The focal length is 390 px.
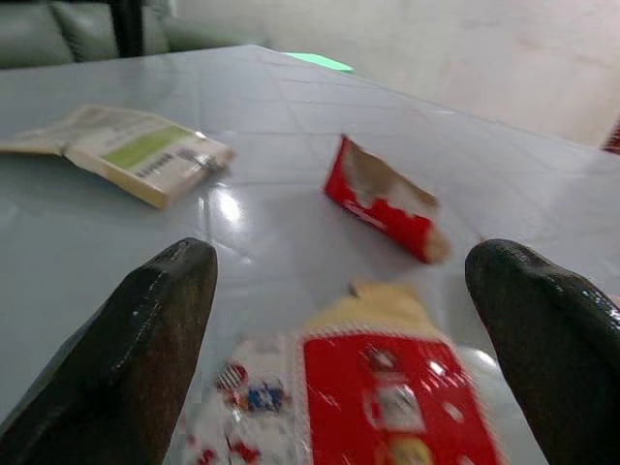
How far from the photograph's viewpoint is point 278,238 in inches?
10.70

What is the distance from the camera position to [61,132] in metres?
0.31

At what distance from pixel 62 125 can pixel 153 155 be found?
115 millimetres

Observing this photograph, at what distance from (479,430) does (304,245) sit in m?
0.15

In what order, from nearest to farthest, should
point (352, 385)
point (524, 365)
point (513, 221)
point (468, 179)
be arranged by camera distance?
point (524, 365)
point (352, 385)
point (513, 221)
point (468, 179)

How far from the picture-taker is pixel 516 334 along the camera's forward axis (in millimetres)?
80

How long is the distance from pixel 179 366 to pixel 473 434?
0.441 ft

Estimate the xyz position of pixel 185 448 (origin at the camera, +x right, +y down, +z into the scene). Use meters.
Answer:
(-0.046, 0.081, 0.144)

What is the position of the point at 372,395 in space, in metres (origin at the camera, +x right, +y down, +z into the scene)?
(0.026, 0.069, 0.162)

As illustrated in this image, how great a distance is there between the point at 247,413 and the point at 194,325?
8.7 cm

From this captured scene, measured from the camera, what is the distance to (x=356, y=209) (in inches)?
12.19

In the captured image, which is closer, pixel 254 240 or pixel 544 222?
pixel 254 240

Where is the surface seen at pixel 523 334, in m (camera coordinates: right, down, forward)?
(0.042, 0.021, 0.077)

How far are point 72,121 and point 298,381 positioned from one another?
12.55 inches

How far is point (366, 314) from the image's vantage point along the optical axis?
213 millimetres

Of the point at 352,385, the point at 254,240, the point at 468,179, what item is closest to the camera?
the point at 352,385

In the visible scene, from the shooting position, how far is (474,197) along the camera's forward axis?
0.40 metres

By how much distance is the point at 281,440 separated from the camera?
0.479ft

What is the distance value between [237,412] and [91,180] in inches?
8.58

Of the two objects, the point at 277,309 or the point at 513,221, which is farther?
the point at 513,221

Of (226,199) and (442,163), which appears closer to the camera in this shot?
(226,199)

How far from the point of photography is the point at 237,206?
0.974 feet

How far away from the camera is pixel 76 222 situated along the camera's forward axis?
0.24m
